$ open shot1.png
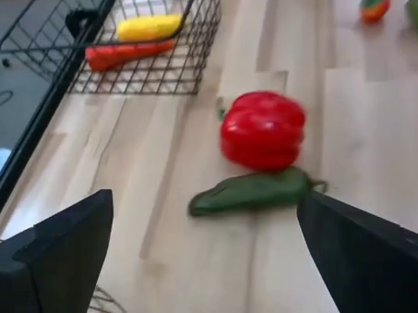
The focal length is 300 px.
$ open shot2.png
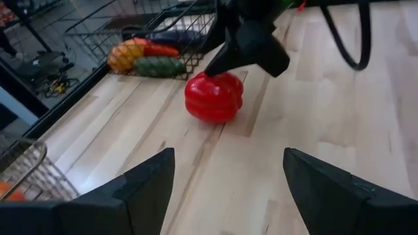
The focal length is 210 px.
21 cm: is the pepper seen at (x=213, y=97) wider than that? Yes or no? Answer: no
